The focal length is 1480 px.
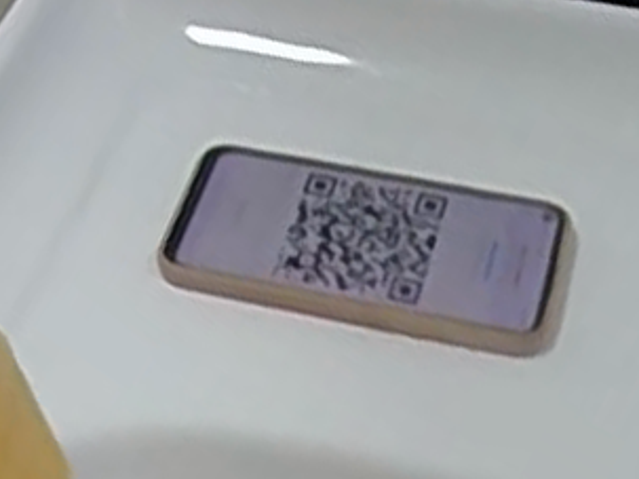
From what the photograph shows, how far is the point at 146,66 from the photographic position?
0.664 meters

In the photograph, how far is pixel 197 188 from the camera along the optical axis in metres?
0.605

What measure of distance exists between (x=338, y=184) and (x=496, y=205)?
0.065 m

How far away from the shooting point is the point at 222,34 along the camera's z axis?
0.643 meters

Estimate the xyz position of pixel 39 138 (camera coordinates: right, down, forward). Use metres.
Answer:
(-0.133, -0.048, 0.702)

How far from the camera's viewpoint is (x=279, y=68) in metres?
0.646

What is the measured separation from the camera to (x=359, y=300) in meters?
0.576

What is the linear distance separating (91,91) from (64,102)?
1.9cm

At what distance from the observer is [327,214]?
604mm

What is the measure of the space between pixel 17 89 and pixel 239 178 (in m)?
0.149

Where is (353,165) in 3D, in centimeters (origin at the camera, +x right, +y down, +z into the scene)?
(1.4, -3.1, 62.4)

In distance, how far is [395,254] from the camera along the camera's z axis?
592 mm

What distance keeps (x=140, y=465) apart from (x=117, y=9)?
0.728 feet

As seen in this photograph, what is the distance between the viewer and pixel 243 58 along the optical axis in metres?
0.642

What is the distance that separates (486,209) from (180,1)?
16.3cm

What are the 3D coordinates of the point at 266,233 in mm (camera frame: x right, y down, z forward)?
(-21, -3, 597)

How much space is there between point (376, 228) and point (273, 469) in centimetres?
11.4

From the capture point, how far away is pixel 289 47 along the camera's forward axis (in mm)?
647
